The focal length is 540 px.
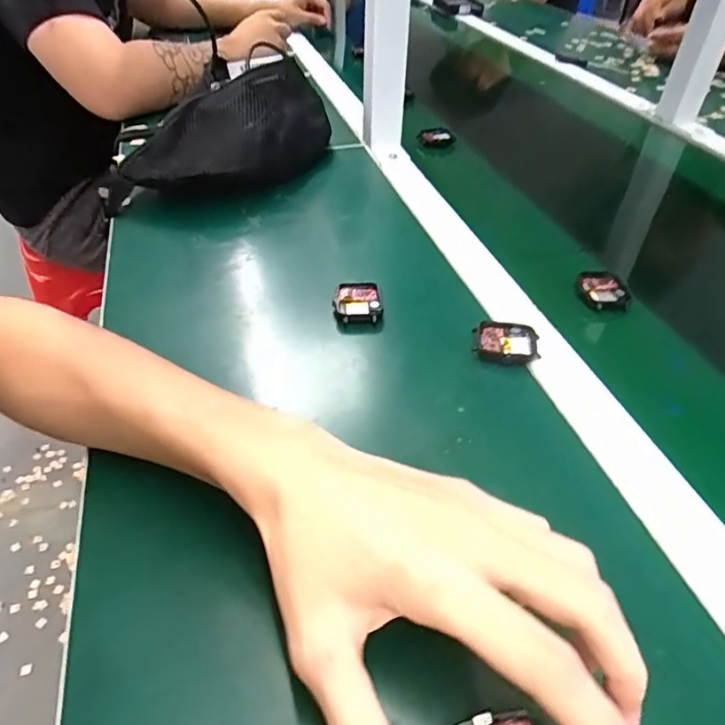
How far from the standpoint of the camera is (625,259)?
923mm

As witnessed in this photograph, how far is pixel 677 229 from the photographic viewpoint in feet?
4.042

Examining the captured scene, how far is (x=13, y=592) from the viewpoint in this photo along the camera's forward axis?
1018 mm

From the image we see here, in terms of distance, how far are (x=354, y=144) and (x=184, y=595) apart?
57.0 centimetres

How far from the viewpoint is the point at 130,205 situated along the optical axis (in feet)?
1.923

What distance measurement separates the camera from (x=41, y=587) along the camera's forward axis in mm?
1023

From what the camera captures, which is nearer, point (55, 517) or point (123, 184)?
point (123, 184)

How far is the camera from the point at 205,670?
0.822ft

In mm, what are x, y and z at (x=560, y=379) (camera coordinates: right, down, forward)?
(136, 12, 372)

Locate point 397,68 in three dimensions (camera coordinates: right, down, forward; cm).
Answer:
(3.8, -32.0, 59.1)

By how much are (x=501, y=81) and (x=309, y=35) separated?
968mm

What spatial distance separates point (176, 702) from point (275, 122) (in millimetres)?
514

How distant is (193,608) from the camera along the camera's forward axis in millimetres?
270

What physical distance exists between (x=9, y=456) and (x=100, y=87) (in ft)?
3.240

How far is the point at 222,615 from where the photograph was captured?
26.6 cm

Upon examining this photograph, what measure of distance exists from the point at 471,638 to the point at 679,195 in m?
1.291

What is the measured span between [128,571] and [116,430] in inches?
2.95

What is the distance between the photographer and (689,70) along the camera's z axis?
2.346 feet

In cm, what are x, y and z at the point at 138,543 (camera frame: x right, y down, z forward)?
(-12.1, 9.8, 29.3)

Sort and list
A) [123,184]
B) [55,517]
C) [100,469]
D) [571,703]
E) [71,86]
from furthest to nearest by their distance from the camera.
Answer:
[55,517] → [71,86] → [123,184] → [100,469] → [571,703]

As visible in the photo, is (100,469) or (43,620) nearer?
(100,469)

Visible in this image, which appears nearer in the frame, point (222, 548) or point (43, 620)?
point (222, 548)

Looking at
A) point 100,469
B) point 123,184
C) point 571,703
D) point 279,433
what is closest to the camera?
point 571,703
